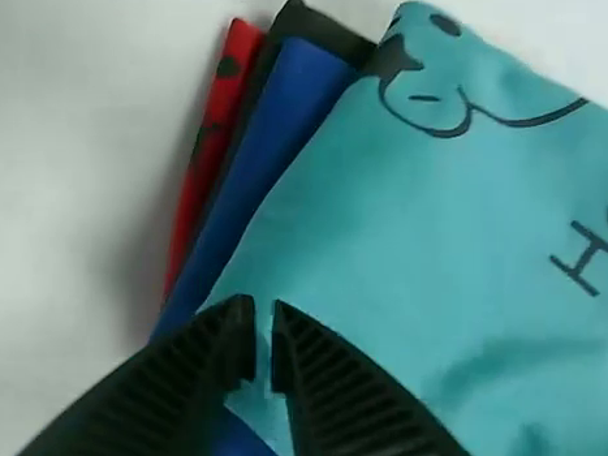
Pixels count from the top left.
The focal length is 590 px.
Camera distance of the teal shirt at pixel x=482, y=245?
18.2 cm
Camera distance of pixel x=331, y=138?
17.1 cm
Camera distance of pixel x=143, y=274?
21.1 cm
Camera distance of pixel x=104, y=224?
20.7 cm
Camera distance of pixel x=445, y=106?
18.2 cm
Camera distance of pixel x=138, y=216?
20.9 cm
